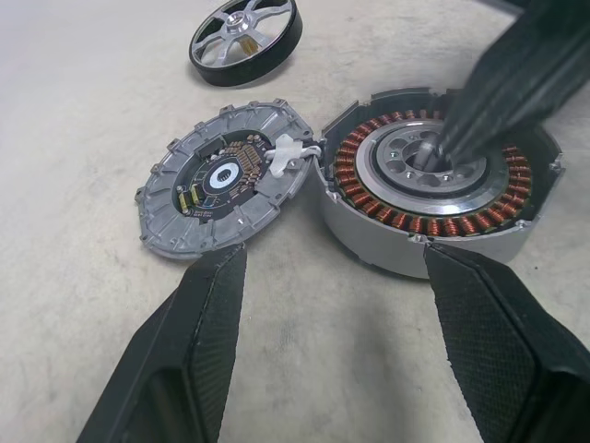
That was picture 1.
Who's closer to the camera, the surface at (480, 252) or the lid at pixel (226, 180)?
The surface at (480, 252)
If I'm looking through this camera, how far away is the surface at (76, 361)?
12.2 cm
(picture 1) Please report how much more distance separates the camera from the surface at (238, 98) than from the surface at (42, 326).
7.0 cm
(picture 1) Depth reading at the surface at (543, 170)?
11.4 cm
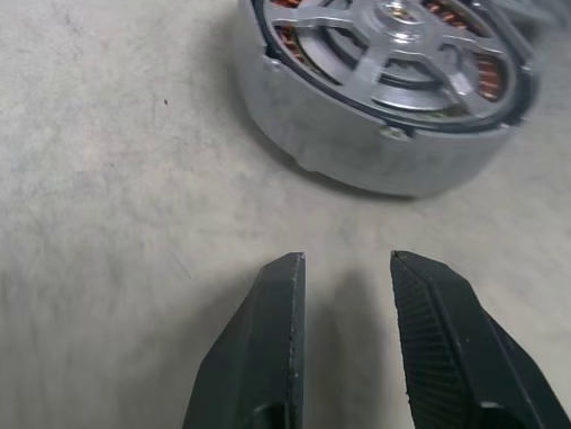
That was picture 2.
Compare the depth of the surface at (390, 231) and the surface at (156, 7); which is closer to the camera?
The surface at (390, 231)
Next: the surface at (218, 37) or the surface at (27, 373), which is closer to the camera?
The surface at (27, 373)
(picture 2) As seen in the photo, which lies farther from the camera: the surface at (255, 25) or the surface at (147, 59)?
The surface at (147, 59)
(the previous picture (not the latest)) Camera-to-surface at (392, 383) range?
9.8 cm
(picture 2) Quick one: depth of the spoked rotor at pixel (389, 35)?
11.9 cm
